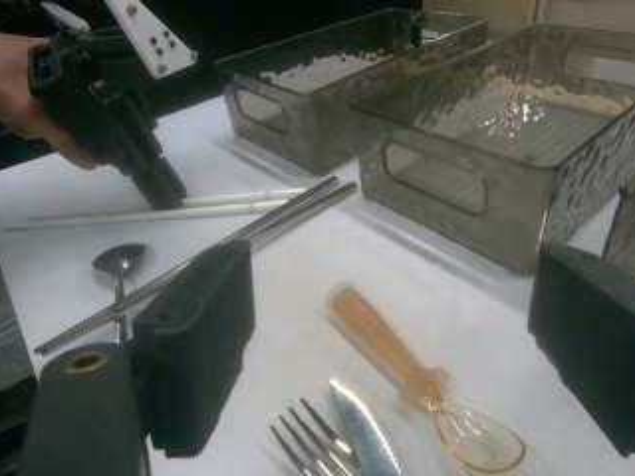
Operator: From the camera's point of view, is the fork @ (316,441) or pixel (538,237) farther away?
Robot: Pixel (538,237).
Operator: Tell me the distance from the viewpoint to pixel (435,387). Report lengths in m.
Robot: 0.200 m.
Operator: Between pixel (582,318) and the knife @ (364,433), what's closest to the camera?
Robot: Pixel (582,318).
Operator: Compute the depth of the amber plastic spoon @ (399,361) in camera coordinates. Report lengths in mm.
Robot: 213 mm.
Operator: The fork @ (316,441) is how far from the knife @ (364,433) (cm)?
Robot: 2.2 cm.
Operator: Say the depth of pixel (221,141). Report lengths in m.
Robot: 0.470 m.
